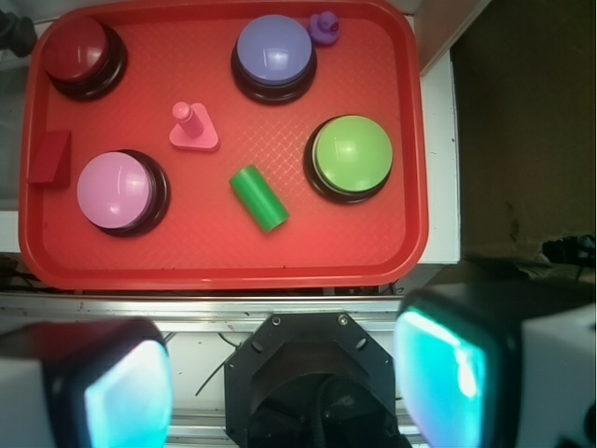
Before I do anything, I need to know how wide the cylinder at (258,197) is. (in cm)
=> 2.8
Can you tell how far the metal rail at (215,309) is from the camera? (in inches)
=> 11.2
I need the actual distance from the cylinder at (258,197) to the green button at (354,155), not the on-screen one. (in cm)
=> 9.1
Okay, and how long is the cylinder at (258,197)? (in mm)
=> 61
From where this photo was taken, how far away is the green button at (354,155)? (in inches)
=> 10.5
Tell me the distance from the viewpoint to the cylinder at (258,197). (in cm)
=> 27.4
